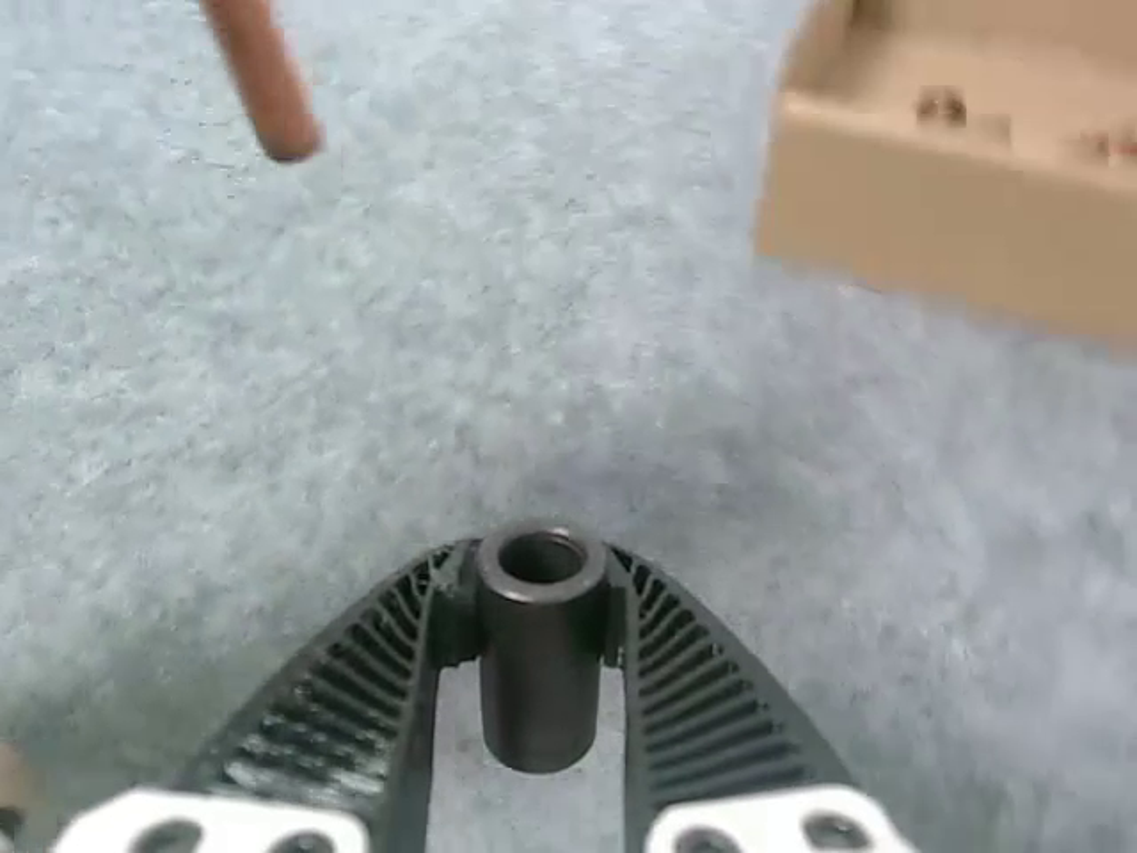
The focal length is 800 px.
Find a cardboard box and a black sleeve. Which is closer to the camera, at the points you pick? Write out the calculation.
Cardboard box: pixel (924, 230), depth ≈ 29.3 cm
Black sleeve: pixel (539, 640), depth ≈ 11.8 cm
Depths: 11.8 < 29.3
Answer: black sleeve
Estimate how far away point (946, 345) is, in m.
0.30
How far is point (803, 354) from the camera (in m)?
0.30
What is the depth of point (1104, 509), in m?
0.26
